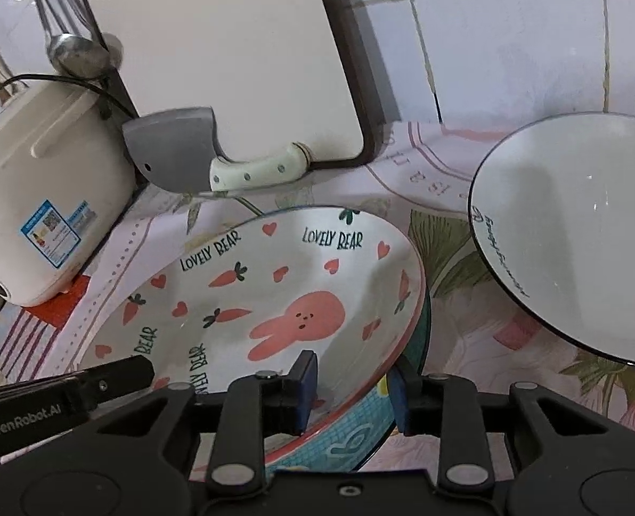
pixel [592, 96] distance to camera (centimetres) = 25
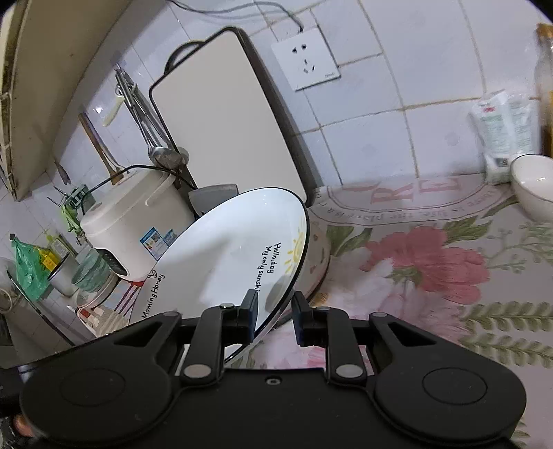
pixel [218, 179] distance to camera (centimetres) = 55
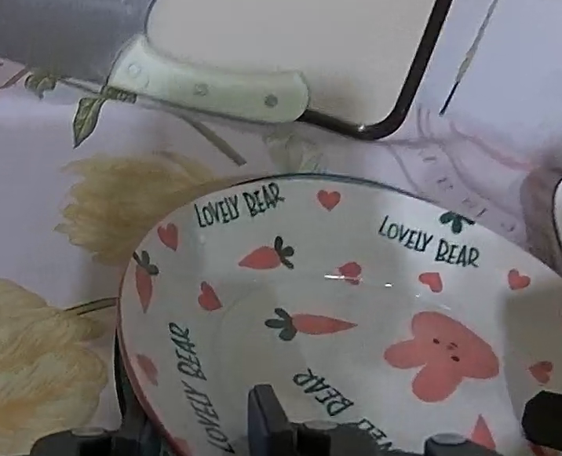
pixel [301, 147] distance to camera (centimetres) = 34
